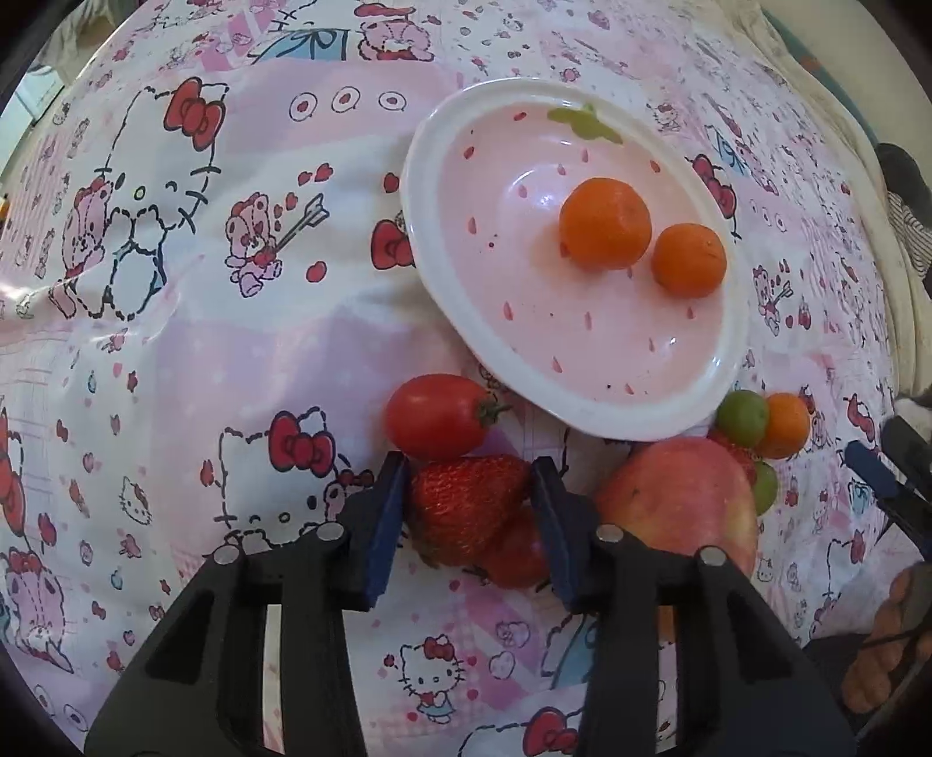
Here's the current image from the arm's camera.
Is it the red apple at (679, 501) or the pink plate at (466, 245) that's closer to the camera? The red apple.
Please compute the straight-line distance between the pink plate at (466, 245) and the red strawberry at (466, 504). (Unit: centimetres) About 10.3 centimetres.
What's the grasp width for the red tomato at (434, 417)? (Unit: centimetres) About 3.1 centimetres.
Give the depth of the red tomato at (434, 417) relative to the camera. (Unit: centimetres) About 10.3 centimetres.
